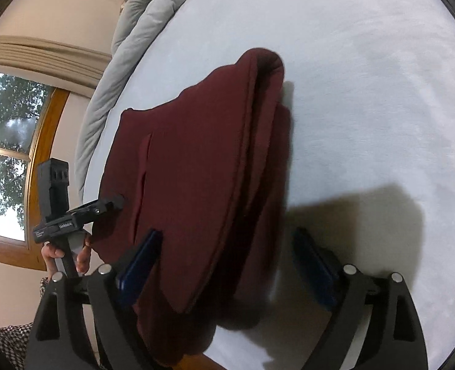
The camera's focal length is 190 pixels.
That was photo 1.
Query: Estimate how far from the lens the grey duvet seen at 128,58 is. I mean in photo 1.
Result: 20.8 inches
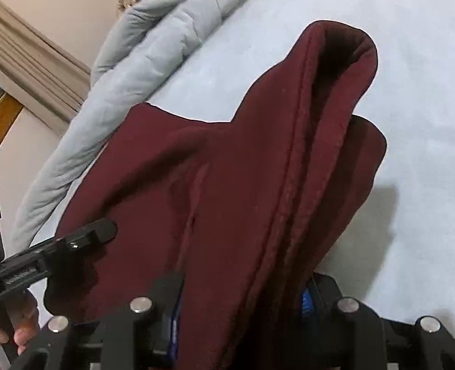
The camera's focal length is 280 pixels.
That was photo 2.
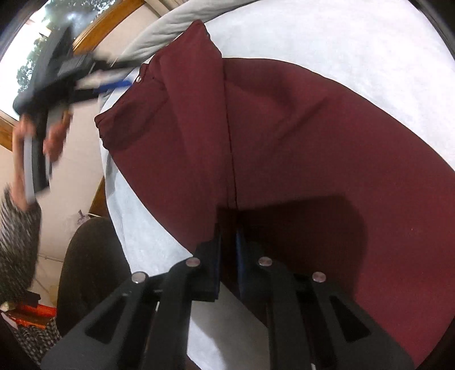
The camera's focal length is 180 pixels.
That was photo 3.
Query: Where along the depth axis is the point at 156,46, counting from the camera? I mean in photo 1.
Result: 18.8 inches
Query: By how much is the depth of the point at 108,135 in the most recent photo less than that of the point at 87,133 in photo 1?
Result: 15.5 inches
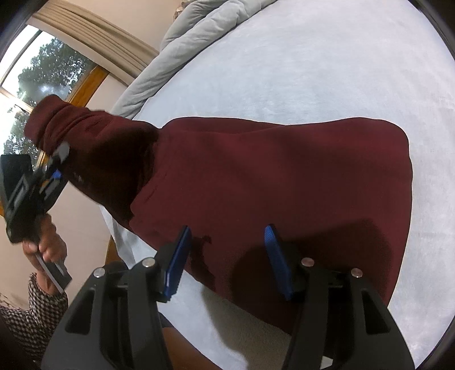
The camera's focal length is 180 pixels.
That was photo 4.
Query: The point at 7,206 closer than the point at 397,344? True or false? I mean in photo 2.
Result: False
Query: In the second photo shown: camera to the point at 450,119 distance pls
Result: 7.9 inches
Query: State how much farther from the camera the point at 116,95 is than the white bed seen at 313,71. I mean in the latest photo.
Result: 30.7 inches
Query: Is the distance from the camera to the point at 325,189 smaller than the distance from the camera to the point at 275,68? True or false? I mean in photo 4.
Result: True
